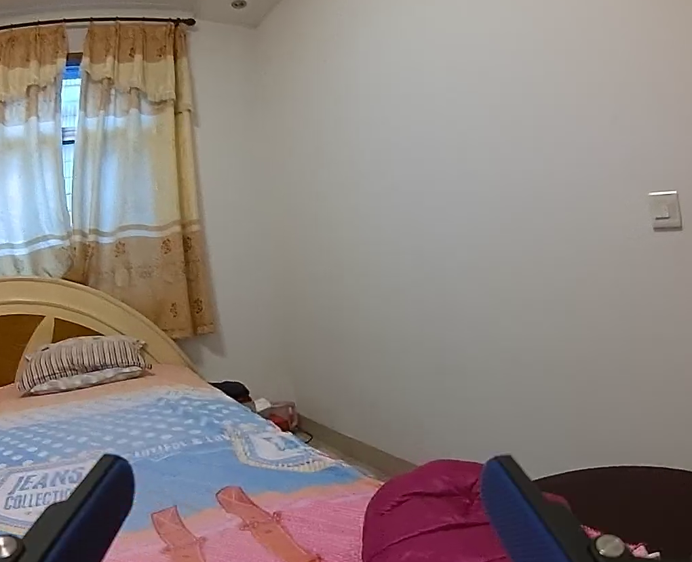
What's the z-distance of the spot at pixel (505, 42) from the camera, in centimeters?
About 116.0 centimeters
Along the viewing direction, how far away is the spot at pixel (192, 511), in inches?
About 21.6 inches
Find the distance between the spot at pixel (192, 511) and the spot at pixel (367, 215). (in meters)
About 1.471 meters
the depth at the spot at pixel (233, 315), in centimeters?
About 233.4 centimeters
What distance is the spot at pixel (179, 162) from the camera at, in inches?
About 85.4 inches
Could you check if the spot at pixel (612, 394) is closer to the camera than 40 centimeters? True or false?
False
